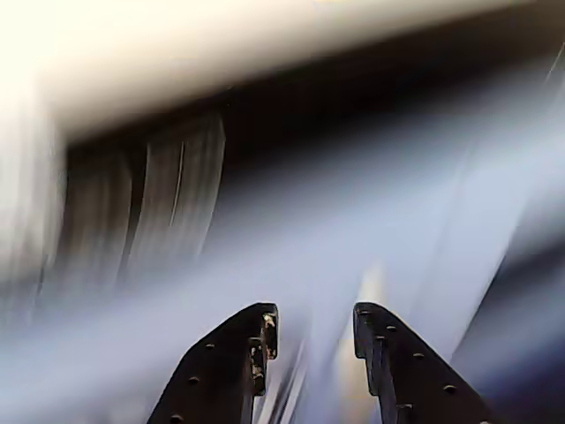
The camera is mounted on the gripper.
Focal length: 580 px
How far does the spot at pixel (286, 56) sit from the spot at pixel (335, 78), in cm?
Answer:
Estimated: 2.1 centimeters.
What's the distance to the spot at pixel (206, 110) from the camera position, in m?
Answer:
Somewhere near 0.203 meters.
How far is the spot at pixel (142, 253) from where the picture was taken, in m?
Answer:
Around 0.217 meters.
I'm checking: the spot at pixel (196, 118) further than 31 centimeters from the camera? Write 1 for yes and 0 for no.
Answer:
0
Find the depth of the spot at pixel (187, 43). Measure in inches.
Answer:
The depth is 7.5 inches.
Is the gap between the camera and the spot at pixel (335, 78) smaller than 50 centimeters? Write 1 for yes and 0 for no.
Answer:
1
